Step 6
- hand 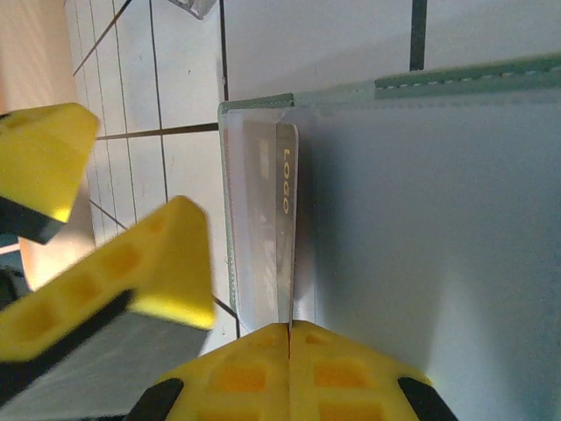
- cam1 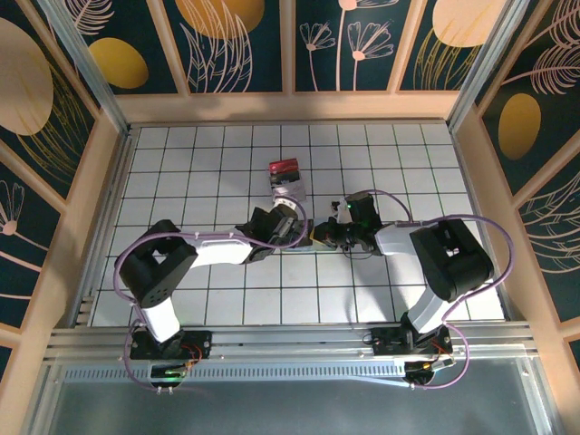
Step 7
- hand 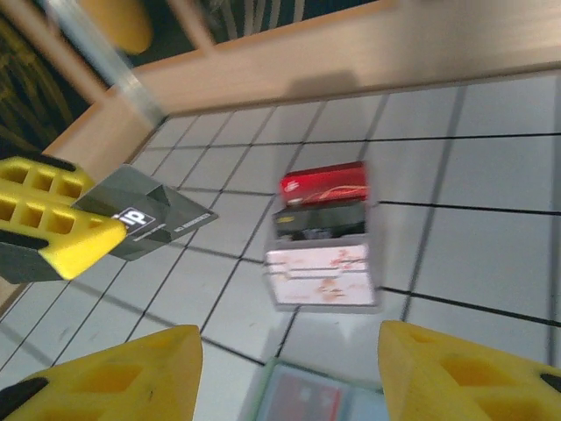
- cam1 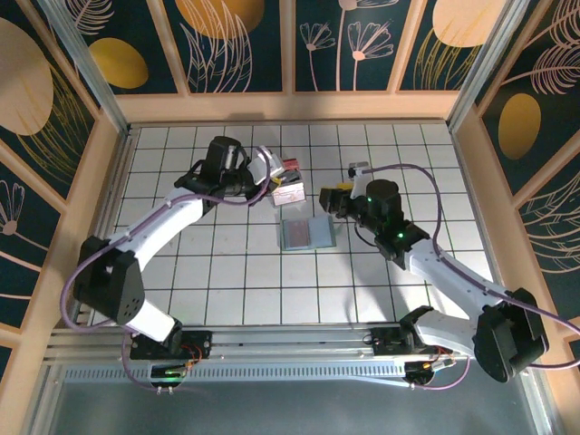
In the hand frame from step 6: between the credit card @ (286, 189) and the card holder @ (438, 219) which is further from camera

credit card

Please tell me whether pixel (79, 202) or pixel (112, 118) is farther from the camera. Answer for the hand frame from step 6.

pixel (79, 202)

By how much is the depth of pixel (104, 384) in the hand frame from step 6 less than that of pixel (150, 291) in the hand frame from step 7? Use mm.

363

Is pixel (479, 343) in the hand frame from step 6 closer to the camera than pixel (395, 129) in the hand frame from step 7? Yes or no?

yes

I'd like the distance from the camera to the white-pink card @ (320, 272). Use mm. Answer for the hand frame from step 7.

316

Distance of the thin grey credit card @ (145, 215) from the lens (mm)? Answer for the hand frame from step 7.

178

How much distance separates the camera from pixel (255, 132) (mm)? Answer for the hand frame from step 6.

139

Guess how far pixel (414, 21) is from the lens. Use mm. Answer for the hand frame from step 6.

84

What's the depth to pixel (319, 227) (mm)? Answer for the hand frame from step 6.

120

